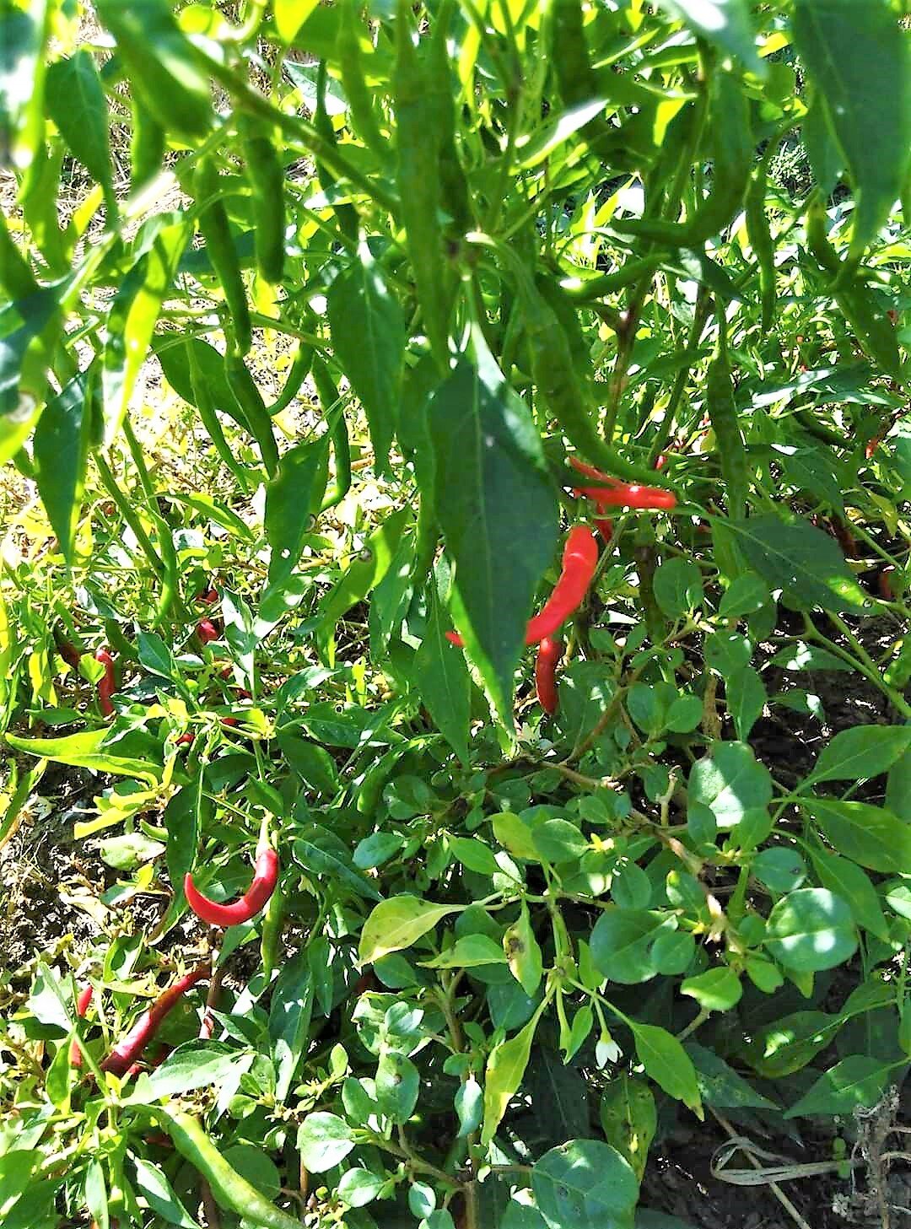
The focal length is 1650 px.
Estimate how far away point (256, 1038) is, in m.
0.623
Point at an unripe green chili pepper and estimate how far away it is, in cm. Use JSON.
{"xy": [728, 425], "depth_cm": 56.9}
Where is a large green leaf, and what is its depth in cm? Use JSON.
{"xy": [492, 513], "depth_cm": 39.9}
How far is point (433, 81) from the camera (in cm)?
40.9
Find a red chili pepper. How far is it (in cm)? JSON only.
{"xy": [563, 586], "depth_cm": 56.6}
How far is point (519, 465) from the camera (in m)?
0.405
